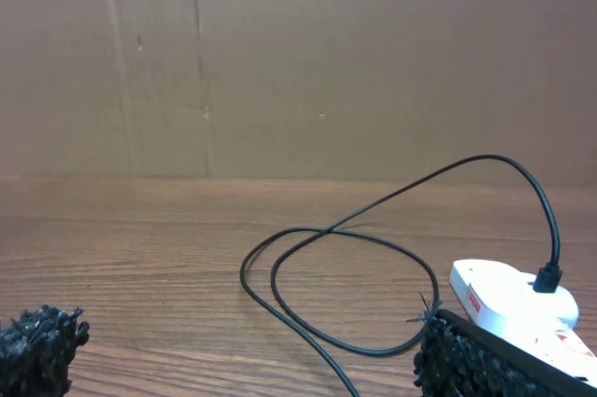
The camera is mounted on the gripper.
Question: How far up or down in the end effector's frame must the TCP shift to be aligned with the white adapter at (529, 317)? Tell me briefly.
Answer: You'd move 12.2 centimetres down.

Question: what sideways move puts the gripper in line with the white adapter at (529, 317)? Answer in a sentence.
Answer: For the fingers to line up with the white adapter at (529, 317), the hand should shift 20.5 centimetres right.

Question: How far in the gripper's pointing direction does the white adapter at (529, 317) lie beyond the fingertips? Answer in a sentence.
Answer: The fingertips would come level with the white adapter at (529, 317) after a forward move of 13.4 centimetres.

